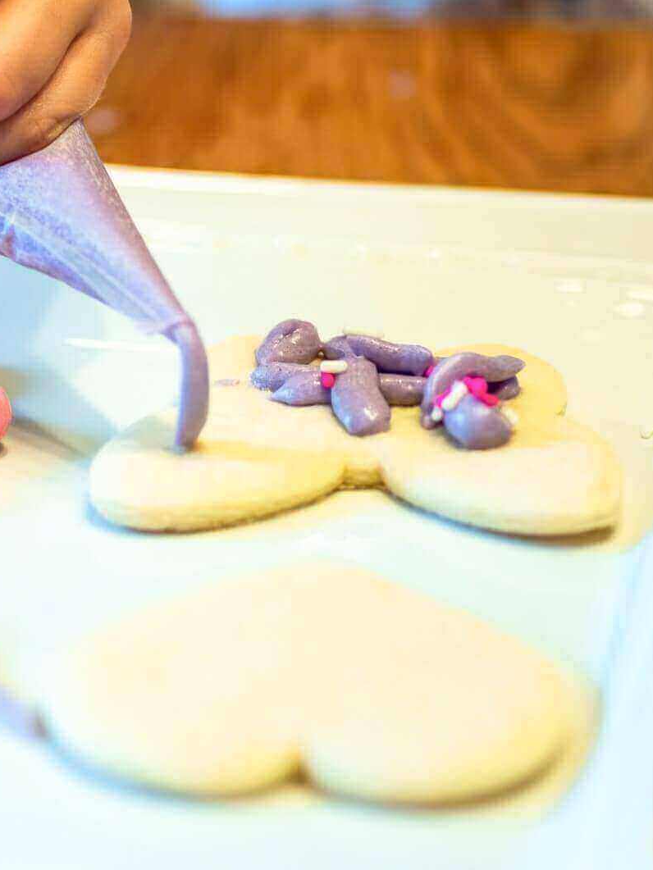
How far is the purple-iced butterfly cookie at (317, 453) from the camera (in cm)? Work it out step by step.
Endpoints: (90, 467), (623, 473)
True span ≈ 8.9 cm
Span in the image = √((623 - 90)² + (473 - 467)²) = 533 px
Focal length ≈ 2940 px
Depth = focal length × true span / span in the image = 2940 × 8.9 / 533 = 49.1 cm
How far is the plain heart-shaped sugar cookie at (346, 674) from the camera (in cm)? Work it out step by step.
Endpoints: (41, 690), (584, 717)
True span ≈ 8.3 cm
Span in the image = √((584 - 41)² + (717 - 690)²) = 544 px
Depth = focal length × true span / span in the image = 2940 × 8.3 / 544 = 44.9 cm
